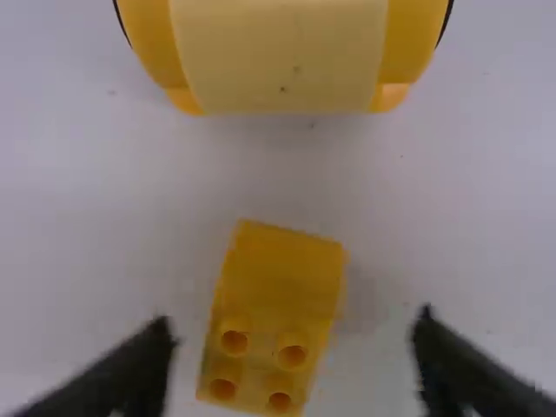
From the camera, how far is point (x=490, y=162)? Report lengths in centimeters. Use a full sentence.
Along the camera's viewing axis, point (x=490, y=162) is 9.4 centimeters out.
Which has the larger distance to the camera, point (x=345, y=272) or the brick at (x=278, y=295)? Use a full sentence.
Of point (x=345, y=272) and the brick at (x=278, y=295), the one with the larger depth is point (x=345, y=272).
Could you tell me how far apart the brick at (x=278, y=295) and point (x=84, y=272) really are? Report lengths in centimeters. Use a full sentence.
The distance from the brick at (x=278, y=295) to point (x=84, y=272) is 7.0 centimeters.
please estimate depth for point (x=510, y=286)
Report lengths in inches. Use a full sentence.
The estimated depth of point (x=510, y=286) from the camera is 4.2 inches.
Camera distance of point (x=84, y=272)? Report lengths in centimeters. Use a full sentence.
The estimated depth of point (x=84, y=272) from the camera is 11.2 centimeters.
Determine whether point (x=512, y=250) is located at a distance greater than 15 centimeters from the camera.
No
